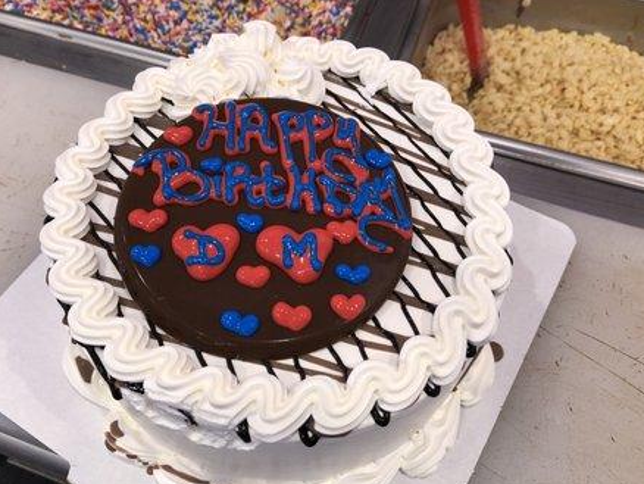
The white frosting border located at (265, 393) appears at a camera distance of 50.3 cm.
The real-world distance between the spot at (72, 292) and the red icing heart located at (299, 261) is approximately 10.9 cm.
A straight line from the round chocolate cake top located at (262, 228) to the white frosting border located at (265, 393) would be 8.5 cm long.
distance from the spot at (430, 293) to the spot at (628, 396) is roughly 14.3 cm
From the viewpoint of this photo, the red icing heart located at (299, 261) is 53.1 cm away.
